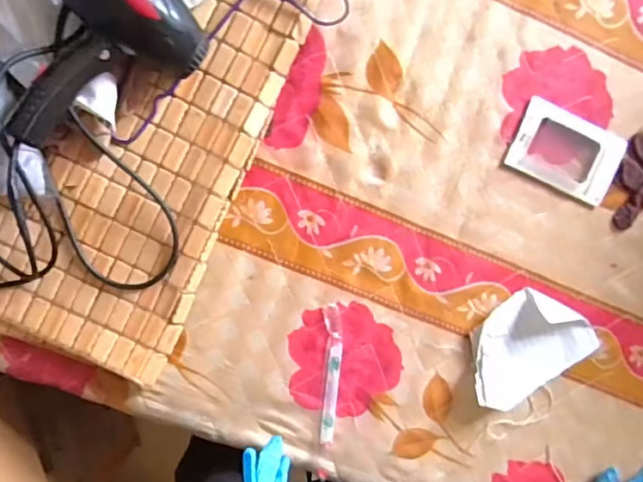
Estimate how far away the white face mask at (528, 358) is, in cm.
70.4
